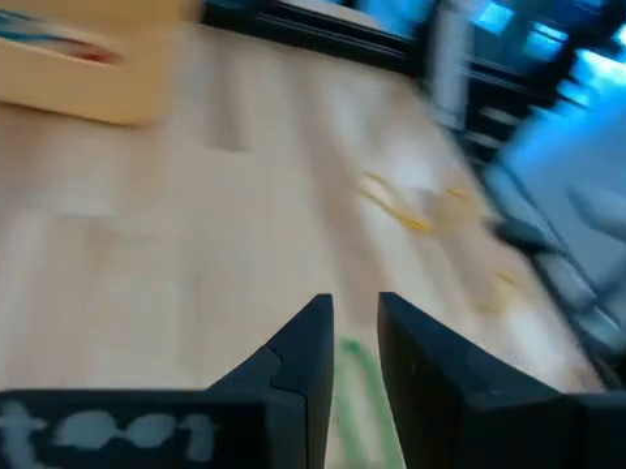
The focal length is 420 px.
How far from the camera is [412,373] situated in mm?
77

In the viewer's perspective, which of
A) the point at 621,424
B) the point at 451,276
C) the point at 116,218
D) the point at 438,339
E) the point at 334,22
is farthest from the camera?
the point at 334,22

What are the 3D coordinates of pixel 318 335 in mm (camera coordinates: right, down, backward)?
(1, 19, -80)

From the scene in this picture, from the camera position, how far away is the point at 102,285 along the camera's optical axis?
0.719 ft

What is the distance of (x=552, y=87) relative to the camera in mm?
623

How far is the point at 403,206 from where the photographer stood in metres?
0.353

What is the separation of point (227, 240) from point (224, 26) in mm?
315

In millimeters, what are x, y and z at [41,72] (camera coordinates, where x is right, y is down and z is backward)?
(-166, -99, -260)

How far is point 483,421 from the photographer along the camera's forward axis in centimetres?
5.3

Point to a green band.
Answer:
[360,390]

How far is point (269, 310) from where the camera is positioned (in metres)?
0.241

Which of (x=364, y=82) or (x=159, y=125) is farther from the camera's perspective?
(x=364, y=82)

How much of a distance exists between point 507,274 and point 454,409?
12.08 inches

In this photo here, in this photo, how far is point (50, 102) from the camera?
27.7cm

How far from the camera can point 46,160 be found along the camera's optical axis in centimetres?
26.4

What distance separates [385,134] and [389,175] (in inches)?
2.67

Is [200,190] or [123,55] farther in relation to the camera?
[123,55]

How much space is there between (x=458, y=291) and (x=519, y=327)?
5.0cm
